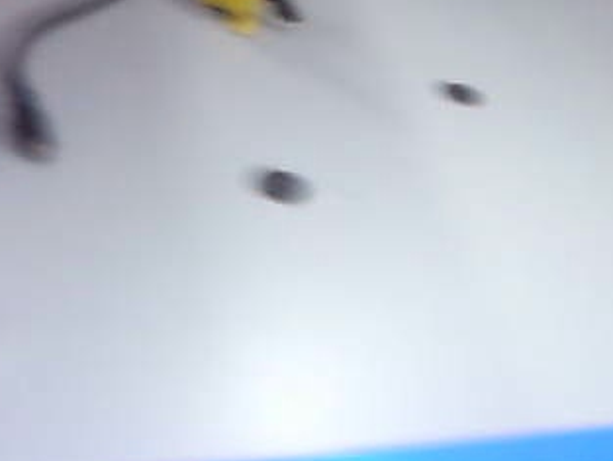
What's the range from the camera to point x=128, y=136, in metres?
0.334 metres
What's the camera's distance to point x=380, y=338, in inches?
11.3 inches
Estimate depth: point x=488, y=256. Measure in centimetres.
33.3 centimetres
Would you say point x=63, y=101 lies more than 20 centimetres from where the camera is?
yes
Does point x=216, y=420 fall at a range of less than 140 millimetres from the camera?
no
